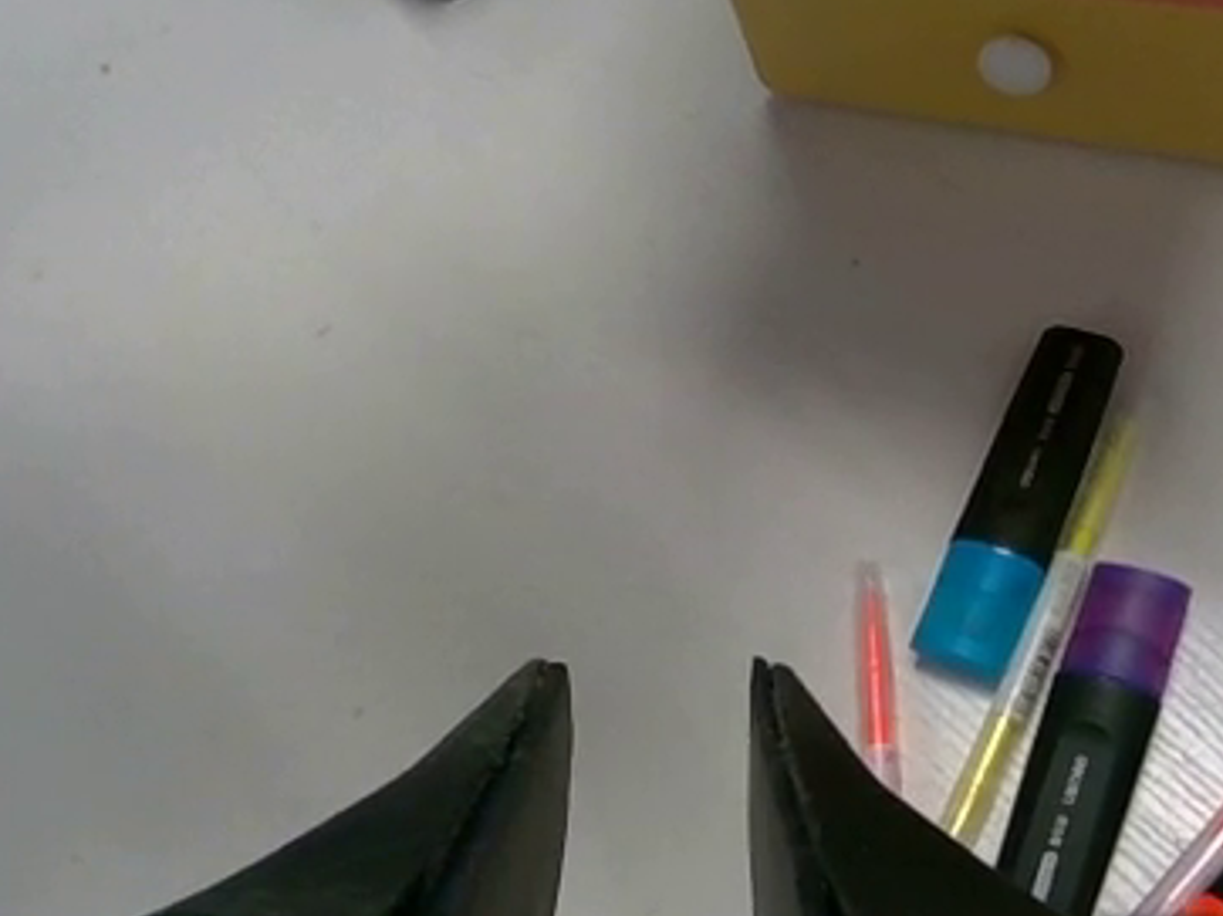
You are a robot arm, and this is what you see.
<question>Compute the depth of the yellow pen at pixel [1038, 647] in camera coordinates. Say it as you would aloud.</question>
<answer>Fourteen inches.</answer>
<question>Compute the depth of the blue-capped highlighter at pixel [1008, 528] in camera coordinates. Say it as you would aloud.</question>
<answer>Fourteen inches.</answer>
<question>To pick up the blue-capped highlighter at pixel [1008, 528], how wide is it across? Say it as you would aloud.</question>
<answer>One inch.</answer>
